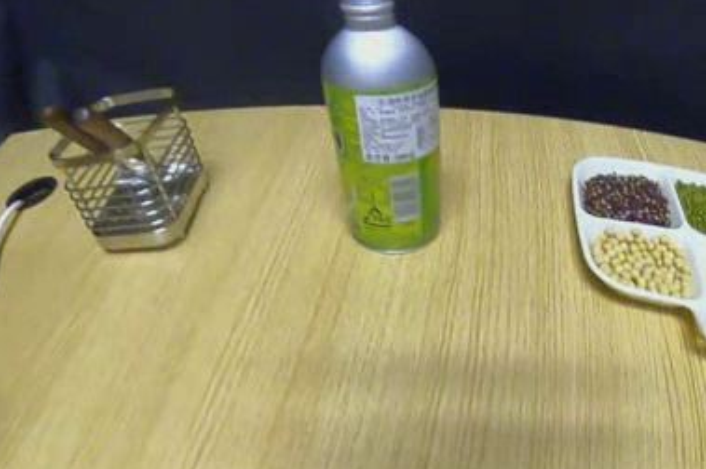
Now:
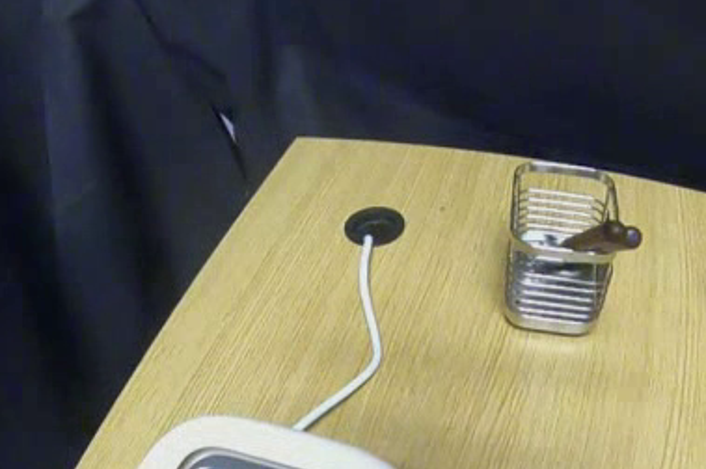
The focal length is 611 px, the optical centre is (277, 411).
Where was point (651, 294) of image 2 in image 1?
[260, 200]
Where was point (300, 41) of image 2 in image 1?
[50, 52]
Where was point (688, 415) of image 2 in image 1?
[264, 307]
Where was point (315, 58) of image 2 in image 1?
[66, 66]
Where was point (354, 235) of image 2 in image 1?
[11, 205]
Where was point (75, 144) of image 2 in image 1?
out of view
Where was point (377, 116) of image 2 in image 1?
hidden
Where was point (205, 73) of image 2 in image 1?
out of view
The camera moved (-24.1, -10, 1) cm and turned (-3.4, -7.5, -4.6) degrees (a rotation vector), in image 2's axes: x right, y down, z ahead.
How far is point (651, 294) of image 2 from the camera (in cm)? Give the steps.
In image 1: (260, 200)
Lens distortion: too large to triangulate
Depth by eye ≈ 41.9 cm
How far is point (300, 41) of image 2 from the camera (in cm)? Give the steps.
In image 1: (50, 52)
Lens distortion: too large to triangulate
Depth by eye ≈ 70.9 cm
